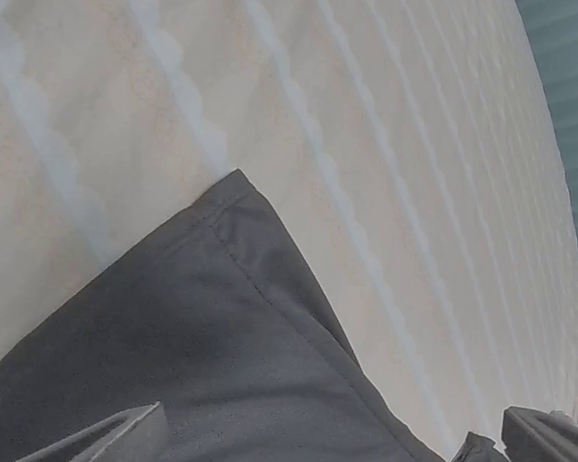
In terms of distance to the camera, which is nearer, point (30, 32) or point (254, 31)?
point (30, 32)

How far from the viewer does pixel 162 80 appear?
0.185 m

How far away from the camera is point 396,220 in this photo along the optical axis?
1.021 feet

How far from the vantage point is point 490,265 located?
45.1cm

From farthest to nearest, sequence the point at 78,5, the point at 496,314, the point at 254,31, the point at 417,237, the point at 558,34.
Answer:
1. the point at 558,34
2. the point at 496,314
3. the point at 417,237
4. the point at 254,31
5. the point at 78,5

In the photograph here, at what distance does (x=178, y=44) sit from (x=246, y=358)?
0.180 meters

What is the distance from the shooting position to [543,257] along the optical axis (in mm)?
661

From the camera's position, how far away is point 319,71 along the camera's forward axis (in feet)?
0.861

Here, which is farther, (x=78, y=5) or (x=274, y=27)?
(x=274, y=27)

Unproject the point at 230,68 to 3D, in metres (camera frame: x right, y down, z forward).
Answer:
(-0.037, -0.098, 0.213)

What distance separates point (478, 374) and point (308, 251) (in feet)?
1.056

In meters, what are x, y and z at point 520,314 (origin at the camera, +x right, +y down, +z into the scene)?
(0.384, 0.140, 0.531)

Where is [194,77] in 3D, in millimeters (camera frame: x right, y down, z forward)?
(-54, -86, 198)

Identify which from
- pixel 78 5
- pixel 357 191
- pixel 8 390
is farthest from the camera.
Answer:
pixel 357 191

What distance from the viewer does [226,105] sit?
0.211 meters

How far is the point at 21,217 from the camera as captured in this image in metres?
0.141

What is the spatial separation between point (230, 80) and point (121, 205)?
0.328 feet

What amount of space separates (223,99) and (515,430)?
21.0 cm

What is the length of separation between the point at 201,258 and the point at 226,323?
0.124ft

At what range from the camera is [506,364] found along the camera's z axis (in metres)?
0.477

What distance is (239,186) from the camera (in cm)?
20.0

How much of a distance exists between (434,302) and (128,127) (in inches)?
12.12

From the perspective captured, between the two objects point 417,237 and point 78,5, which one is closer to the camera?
point 78,5
